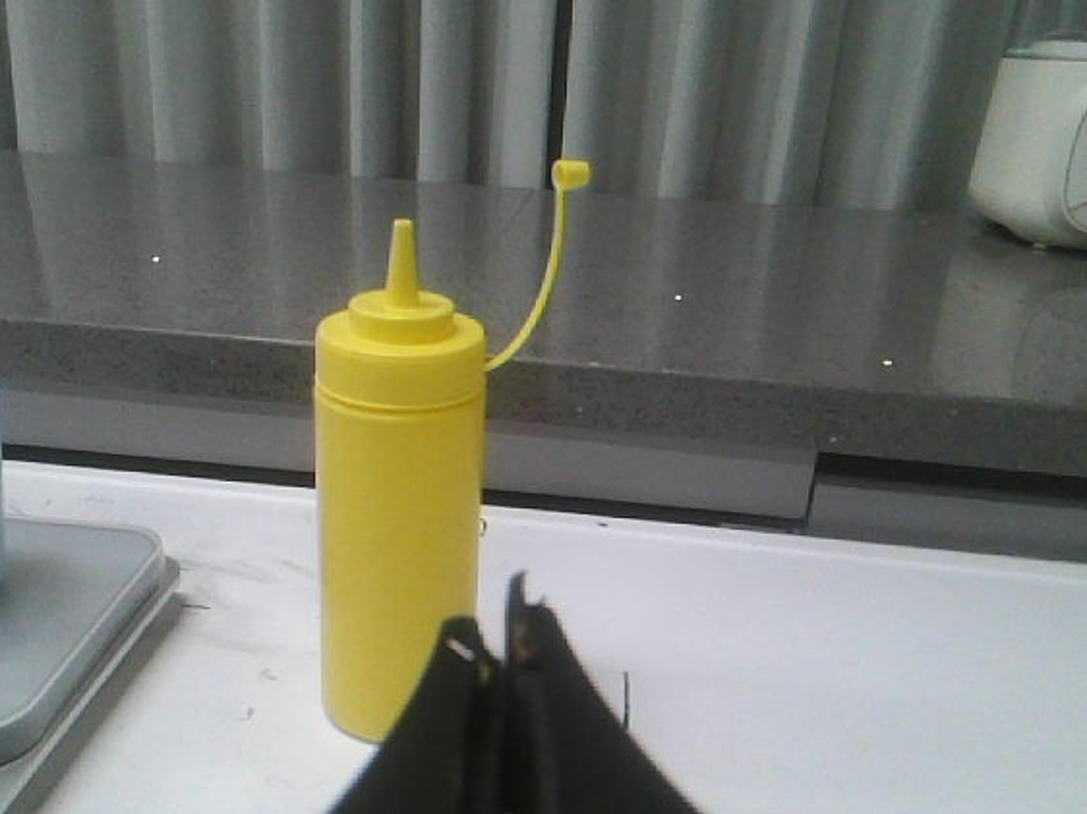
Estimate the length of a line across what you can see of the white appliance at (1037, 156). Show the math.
Real size ~ 18.2 cm
Edge pixels: (1037, 41), (1037, 246)
Size in the image = 246 - 41 = 205 px
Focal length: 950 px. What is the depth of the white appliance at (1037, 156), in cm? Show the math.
Distance = focal length * real size / size in the image = 950 * 18.2 / 205 = 84.3 cm
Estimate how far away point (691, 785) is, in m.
0.371
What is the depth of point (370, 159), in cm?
112.7
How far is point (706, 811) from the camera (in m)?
0.359
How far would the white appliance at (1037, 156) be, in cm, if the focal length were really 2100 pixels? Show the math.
Distance = focal length * real size / size in the image = 2100 * 18.2 / 205 = 186.4 cm
